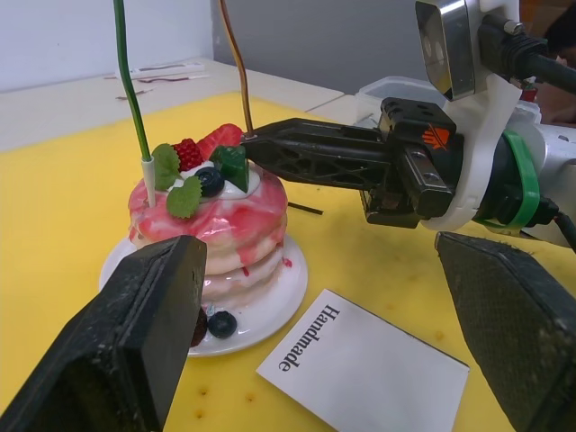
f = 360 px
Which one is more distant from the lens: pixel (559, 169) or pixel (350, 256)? It's pixel (350, 256).
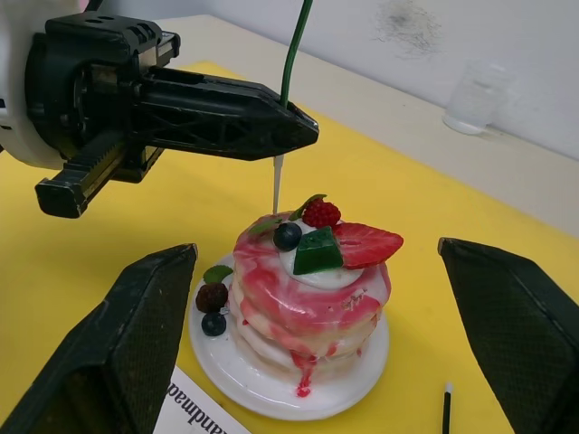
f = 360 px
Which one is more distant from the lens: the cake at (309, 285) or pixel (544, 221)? It's pixel (544, 221).
